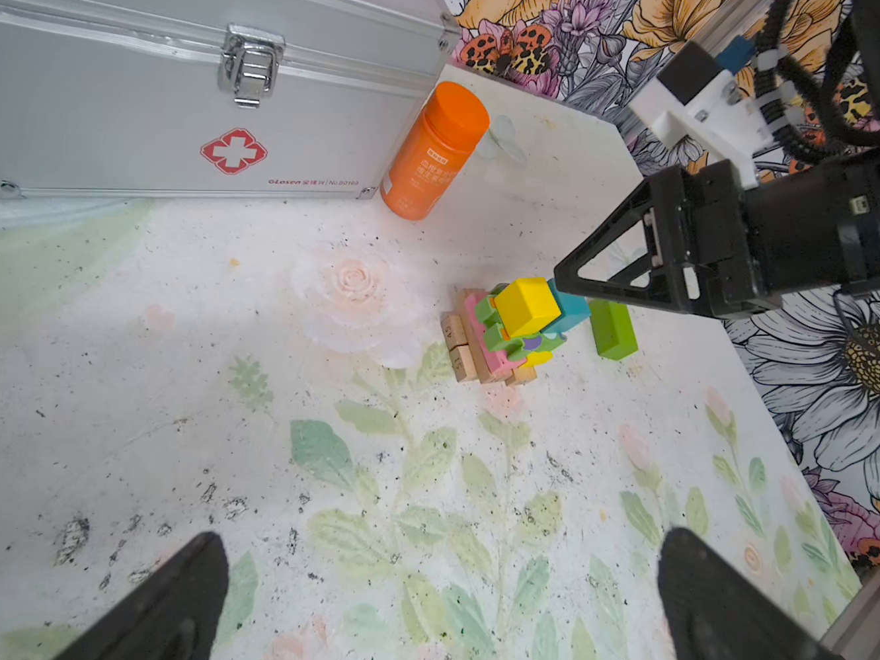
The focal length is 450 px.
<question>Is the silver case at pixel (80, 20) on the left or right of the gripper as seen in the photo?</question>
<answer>Left.</answer>
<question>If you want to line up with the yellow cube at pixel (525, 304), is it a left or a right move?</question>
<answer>Right.</answer>
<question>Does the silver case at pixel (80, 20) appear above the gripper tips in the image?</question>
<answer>Yes.</answer>
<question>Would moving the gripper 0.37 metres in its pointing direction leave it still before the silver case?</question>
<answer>No.</answer>
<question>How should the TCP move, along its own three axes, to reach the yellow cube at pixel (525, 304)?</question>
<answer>Right: 0.058 metres, then down: 0.052 metres, then forward: 0.216 metres.</answer>
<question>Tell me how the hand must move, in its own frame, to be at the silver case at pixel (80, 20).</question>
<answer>Left: 0.160 metres, then up: 0.105 metres, then forward: 0.171 metres.</answer>
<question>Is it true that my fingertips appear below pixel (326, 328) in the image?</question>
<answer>Yes.</answer>
